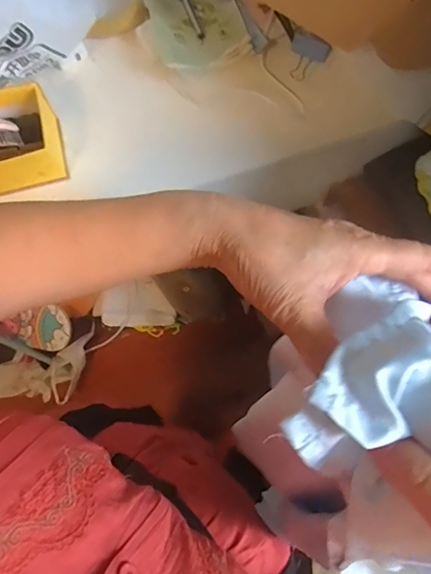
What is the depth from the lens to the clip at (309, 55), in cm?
61.0
